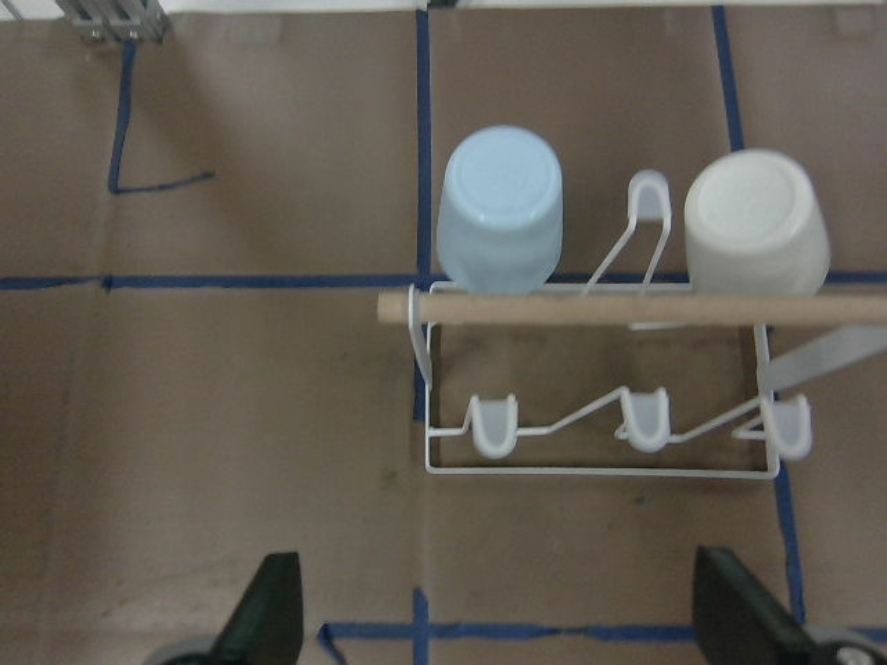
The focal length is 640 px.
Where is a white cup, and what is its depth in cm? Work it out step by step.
Pixel: (753, 218)
Endpoints: (685, 222), (823, 222)
Size in pixels = 823 - 685 = 138 px
True size ≈ 6.5 cm
Distance = focal length · true size / size in pixels = 640 · 6.5 / 138 = 30.1 cm
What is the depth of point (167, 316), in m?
0.471
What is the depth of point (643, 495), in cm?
42.7
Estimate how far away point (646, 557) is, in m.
0.418
